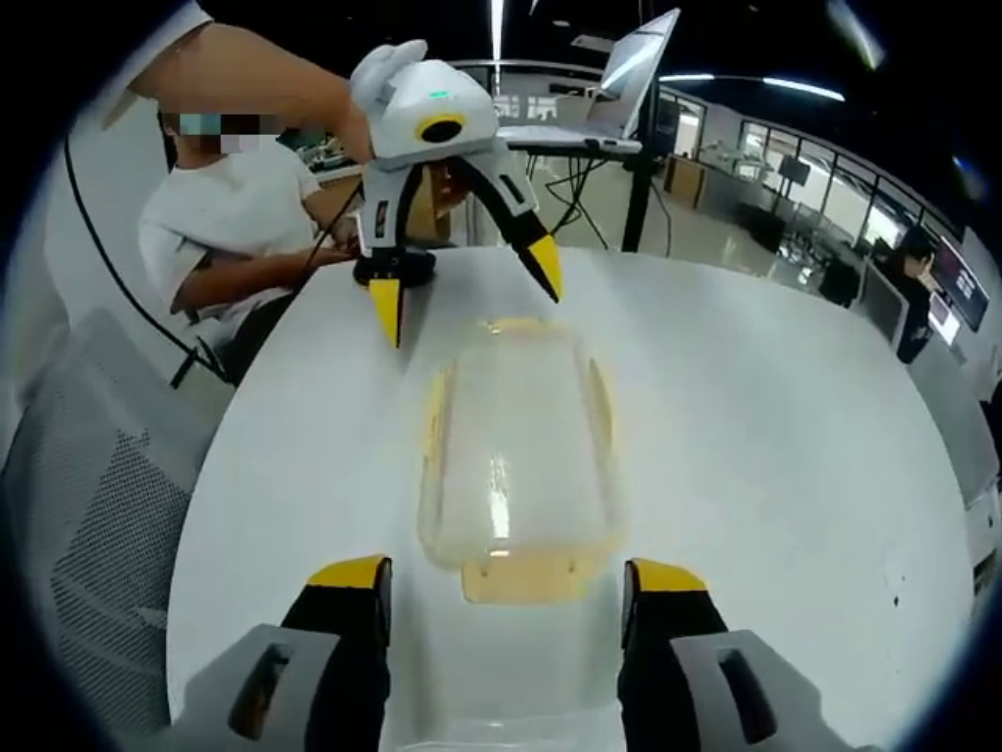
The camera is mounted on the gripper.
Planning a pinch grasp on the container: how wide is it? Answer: Looks like 0.117 m.
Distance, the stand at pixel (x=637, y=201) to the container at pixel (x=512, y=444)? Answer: Approximately 0.554 m.
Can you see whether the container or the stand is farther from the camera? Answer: The stand, I'd say.
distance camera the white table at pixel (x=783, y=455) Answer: Its depth is about 0.190 m.
